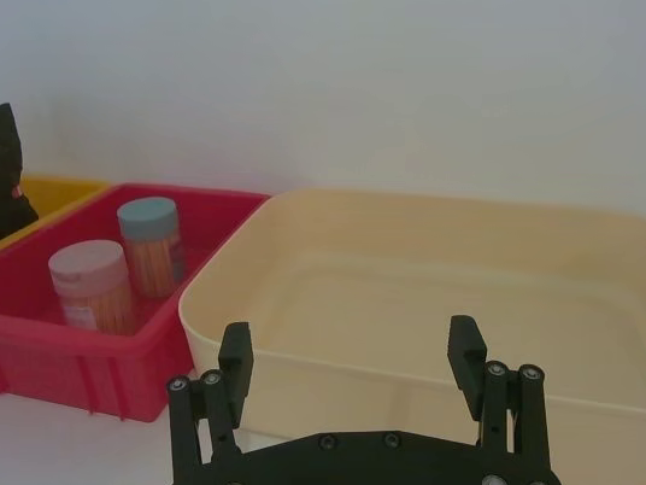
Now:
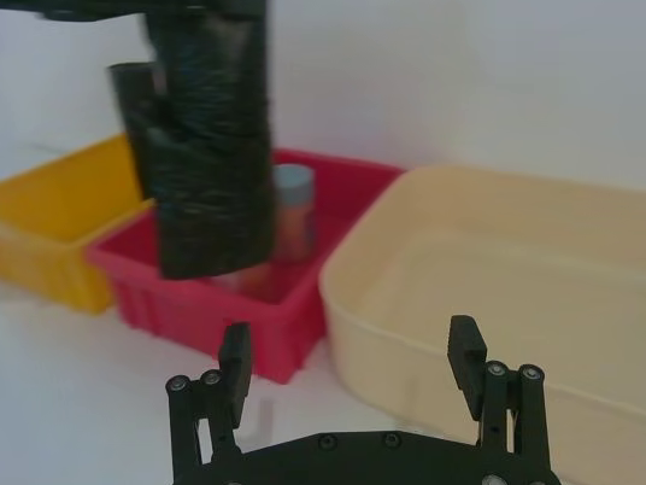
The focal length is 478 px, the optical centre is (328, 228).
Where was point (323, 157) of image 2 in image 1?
[189, 189]
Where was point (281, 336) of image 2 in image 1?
[141, 369]
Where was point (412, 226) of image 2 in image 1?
[282, 249]
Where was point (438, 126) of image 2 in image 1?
[296, 151]
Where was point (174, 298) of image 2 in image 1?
[18, 345]
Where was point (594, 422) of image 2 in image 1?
[436, 404]
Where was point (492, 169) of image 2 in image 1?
[350, 189]
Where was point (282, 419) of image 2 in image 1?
[150, 457]
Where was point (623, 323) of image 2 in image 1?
[474, 317]
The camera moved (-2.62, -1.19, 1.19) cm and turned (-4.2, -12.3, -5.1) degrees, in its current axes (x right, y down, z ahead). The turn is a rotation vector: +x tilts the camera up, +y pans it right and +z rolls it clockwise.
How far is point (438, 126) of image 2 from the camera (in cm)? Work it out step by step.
Match in image 1: (296, 151)
Lens distortion: small
Without the rotation = (296, 151) rotated by (4.2, 12.3, 5.1) degrees = (408, 115)
Shift in x = 408 - 438 = -30 px
Pixels from centre = 408 - 328 = 80 px
Depth = (focal length * move right - pixels from centre * move ahead) / shift = (478 * (-2.62) - 80 * 1.19) / (-30) = (-1252.36 - 95.2) / (-30) = -1347.56 / (-30) = 44.9 cm
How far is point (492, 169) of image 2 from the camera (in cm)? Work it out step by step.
Match in image 1: (350, 189)
Lens distortion: small
Without the rotation = (350, 189) rotated by (4.2, 12.3, 5.1) degrees = (461, 158)
Shift in x = 461 - 492 = -31 px
Pixels from centre = 461 - 328 = 133 px
Depth = (focal length * move right - pixels from centre * move ahead) / shift = (478 * (-2.62) - 133 * 1.19) / (-31) = (-1252.36 - 158.27) / (-31) = -1410.63 / (-31) = 45.5 cm
